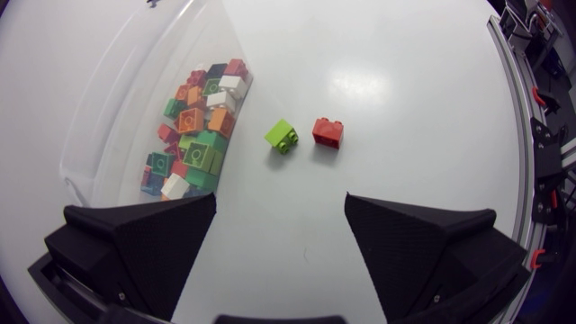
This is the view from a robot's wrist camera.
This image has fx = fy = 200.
Hey, which is nearer the camera, the red plastic duplo brick at pixel <328, 130> or the green brick at pixel <163, 158>?
the green brick
Could you tell me whether the lime-green duplo brick at pixel <281, 136> would fit into a gap 18 millimetres wide?
no
What is the distance between the camera and the lime-green duplo brick at pixel <281, 136>? A rough figure will do.
233 millimetres
